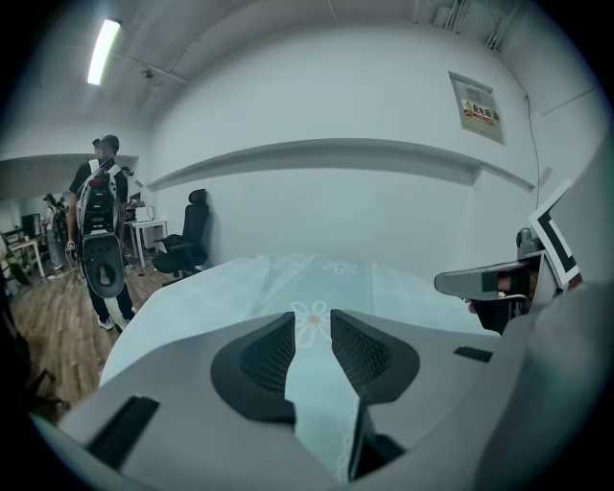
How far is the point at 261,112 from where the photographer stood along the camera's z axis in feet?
3.02

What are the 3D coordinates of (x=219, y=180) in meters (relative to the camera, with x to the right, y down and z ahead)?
(-0.983, -0.694, 1.371)

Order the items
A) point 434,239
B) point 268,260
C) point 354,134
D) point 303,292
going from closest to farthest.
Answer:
point 303,292
point 268,260
point 354,134
point 434,239

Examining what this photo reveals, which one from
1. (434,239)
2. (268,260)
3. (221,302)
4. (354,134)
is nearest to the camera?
(221,302)

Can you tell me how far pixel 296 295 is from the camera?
415 mm

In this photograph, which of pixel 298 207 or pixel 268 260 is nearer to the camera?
pixel 268 260

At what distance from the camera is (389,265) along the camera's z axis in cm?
100.8

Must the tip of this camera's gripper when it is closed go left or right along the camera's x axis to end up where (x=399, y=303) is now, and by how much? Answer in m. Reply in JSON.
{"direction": "right", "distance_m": 0.273}

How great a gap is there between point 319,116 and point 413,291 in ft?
3.78

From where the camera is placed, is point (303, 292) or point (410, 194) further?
point (410, 194)

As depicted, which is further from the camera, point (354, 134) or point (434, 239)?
point (434, 239)

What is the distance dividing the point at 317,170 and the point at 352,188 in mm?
309

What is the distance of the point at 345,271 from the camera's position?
0.61 m

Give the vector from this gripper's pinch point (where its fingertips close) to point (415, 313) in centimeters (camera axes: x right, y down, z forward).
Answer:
(29.8, 14.5, 22.4)

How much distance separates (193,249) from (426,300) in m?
1.83

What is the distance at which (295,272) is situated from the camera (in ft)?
1.86

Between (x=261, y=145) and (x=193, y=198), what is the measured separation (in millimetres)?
1142

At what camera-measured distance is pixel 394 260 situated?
98.8 cm

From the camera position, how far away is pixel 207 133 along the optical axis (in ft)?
3.72

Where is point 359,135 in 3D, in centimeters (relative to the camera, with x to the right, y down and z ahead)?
(32.0, -68.5, 76.4)

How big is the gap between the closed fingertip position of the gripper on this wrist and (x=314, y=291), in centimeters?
35.3

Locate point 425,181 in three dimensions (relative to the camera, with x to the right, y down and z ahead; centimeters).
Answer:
(82.8, -44.1, 81.6)

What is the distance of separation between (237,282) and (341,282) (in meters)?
0.36

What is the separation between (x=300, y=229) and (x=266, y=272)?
2.246 ft

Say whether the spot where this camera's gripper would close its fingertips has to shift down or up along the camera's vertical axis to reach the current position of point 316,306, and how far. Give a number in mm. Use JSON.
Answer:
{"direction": "down", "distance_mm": 117}

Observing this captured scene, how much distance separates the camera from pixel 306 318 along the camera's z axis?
323 millimetres

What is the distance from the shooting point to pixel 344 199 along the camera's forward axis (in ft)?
3.36
